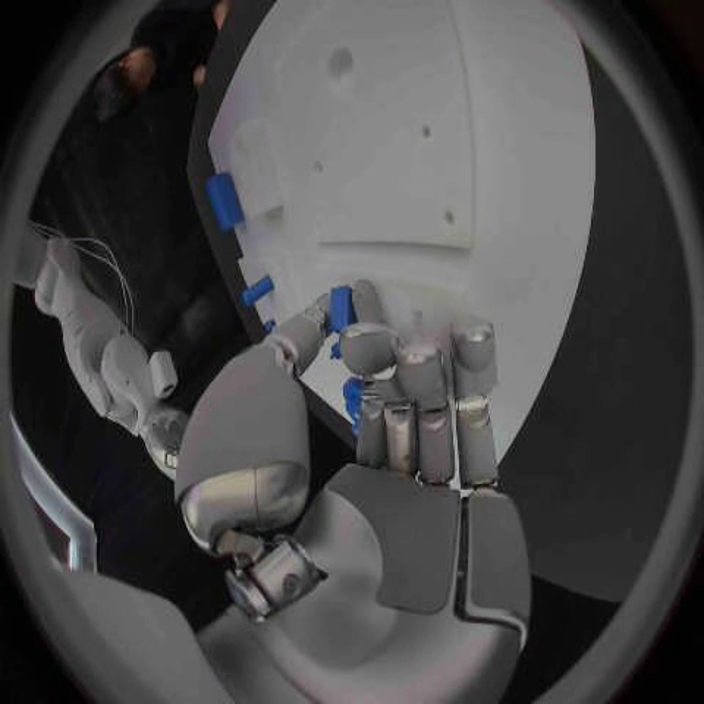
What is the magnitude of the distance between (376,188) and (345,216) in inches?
1.07

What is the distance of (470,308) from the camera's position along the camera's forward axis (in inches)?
3.76

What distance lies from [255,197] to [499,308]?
7.43 inches

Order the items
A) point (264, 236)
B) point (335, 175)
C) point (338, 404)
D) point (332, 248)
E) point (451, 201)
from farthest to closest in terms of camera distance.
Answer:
1. point (338, 404)
2. point (264, 236)
3. point (332, 248)
4. point (335, 175)
5. point (451, 201)

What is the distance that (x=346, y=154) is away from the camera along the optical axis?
0.288ft

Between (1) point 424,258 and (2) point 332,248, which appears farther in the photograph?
(2) point 332,248

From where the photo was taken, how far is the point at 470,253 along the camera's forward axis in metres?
0.082

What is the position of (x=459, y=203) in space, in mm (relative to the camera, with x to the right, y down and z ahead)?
(44, -50, 68)

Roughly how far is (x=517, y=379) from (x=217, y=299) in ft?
2.763

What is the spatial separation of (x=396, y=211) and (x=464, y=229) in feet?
0.111

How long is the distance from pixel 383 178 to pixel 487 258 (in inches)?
2.31

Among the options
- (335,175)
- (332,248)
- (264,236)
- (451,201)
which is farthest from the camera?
(264,236)

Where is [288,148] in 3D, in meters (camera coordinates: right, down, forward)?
(-0.050, -0.122, 0.116)

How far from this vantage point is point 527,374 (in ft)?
0.284

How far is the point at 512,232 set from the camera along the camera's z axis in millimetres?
64

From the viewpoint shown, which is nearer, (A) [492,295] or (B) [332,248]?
(A) [492,295]

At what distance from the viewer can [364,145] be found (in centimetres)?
7.9

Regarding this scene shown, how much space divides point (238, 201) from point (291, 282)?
12.3cm

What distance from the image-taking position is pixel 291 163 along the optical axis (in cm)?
12.2

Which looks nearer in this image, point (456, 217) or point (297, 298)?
point (456, 217)

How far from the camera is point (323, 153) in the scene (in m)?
0.095

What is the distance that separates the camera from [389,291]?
11.8cm

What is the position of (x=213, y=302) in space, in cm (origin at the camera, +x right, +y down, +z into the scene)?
(-53.7, -14.7, 63.8)
